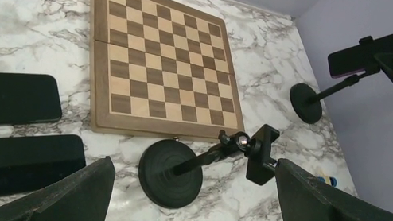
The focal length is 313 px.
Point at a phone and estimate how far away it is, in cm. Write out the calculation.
Location: (364, 56)
Edge pixels: (359, 42), (370, 66)
Span in the image = sqrt((370 - 359)^2 + (66 - 42)^2) = 26 px
True span ≈ 5.8 cm
Depth = focal length * true span / span in the image = 313 * 5.8 / 26 = 69.8 cm
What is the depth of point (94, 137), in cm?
45.4
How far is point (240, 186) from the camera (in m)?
0.587
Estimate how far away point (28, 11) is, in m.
0.462
